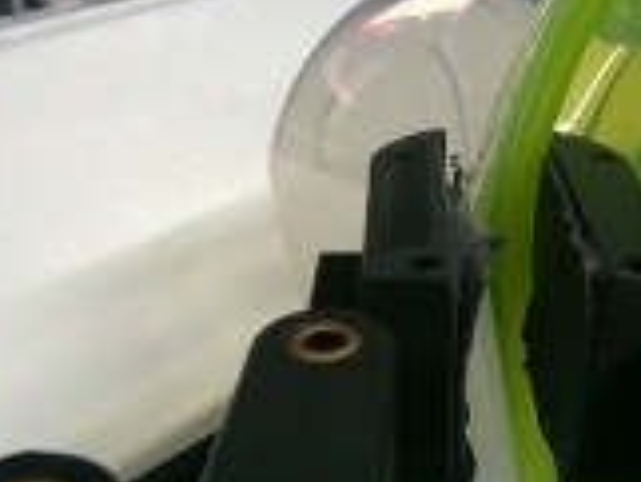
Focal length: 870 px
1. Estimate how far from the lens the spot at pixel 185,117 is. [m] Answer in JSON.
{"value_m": 0.263}
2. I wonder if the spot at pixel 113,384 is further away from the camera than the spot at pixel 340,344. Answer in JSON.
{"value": true}
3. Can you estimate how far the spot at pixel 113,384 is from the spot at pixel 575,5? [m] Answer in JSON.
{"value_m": 0.132}
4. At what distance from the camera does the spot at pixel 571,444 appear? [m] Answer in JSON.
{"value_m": 0.082}
